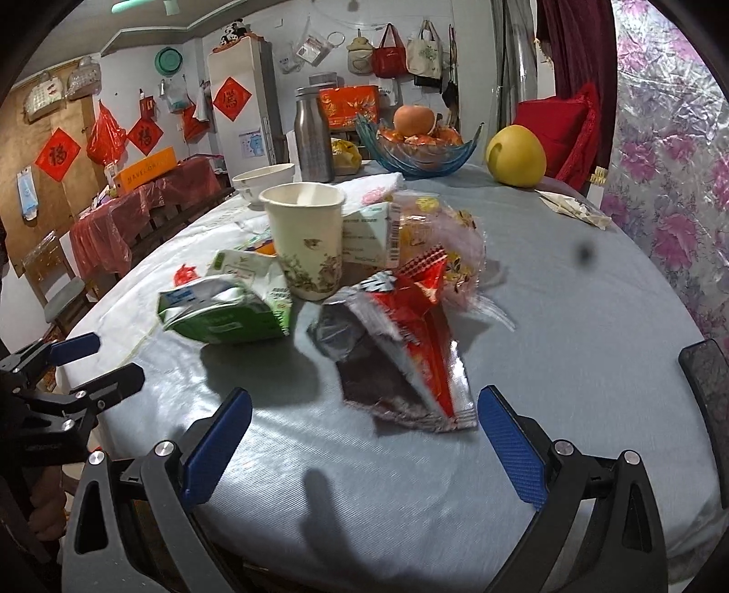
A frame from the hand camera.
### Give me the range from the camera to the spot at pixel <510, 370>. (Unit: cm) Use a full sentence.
Looking through the camera, the spot at pixel <510, 370> is about 15.8 cm away.

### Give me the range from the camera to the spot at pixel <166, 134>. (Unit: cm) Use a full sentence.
Looking through the camera, the spot at pixel <166, 134> is about 180.6 cm away.

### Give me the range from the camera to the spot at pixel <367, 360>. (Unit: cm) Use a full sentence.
Looking through the camera, the spot at pixel <367, 360> is about 13.8 cm away.

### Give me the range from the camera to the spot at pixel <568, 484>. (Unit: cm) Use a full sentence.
Looking through the camera, the spot at pixel <568, 484> is about 4.8 cm away.

